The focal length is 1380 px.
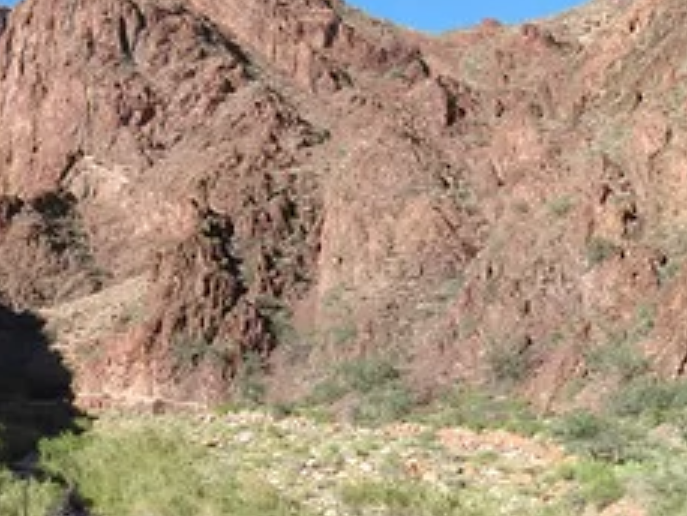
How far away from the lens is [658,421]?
2930cm

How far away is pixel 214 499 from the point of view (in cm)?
2464

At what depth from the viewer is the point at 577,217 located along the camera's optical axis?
39.8 metres

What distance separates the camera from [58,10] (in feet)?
251

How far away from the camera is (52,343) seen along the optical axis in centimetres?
5776

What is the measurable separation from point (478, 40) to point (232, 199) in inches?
604

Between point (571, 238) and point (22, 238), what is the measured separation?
34299mm

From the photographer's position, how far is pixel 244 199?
55103 millimetres

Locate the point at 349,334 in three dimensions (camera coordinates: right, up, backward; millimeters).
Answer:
(102, -2513, -45930)

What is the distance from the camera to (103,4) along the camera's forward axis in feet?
242

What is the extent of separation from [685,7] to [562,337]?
45.3 feet

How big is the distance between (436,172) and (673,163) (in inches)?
492

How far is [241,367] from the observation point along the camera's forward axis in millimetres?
47228

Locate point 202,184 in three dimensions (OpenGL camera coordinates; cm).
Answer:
(-602, 312, -5824)

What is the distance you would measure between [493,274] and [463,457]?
11786mm

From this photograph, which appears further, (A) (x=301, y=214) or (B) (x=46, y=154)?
(B) (x=46, y=154)

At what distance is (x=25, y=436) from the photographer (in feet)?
127

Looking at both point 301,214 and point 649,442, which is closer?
point 649,442

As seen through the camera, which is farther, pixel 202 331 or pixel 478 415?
pixel 202 331

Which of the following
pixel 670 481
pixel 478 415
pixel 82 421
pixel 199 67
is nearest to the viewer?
pixel 670 481

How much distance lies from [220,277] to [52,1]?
33761 millimetres

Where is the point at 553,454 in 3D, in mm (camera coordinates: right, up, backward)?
(4139, -3985, -29063)

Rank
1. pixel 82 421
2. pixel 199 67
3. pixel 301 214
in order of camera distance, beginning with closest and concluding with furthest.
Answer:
1. pixel 82 421
2. pixel 301 214
3. pixel 199 67
